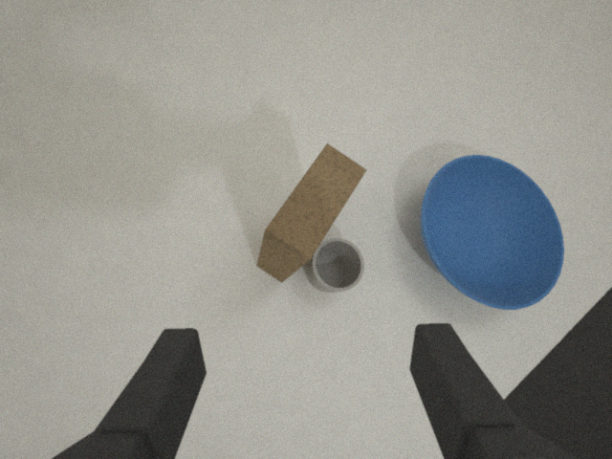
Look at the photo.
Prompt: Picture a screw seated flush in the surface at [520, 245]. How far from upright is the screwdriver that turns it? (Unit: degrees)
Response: 46

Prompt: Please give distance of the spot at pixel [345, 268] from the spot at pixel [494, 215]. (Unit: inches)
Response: 7.3

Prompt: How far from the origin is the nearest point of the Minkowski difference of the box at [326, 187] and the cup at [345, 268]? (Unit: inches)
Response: 0.3

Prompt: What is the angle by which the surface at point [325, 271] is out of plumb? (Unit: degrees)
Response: 90

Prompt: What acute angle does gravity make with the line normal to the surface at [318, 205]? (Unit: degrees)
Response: 0

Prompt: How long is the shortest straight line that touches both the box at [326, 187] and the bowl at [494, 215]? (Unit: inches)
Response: 3.4

